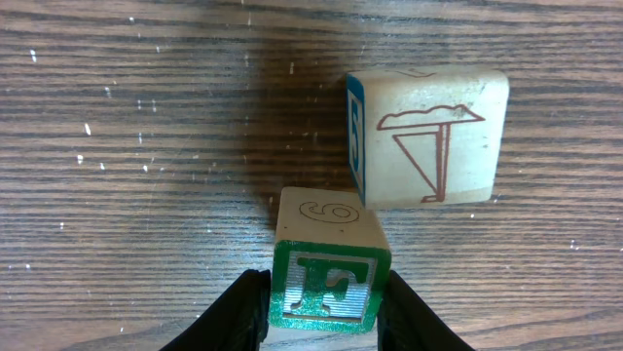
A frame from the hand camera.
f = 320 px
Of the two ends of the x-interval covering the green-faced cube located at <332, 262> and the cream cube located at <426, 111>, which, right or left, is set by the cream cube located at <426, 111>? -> right
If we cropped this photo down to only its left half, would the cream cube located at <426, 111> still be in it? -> no
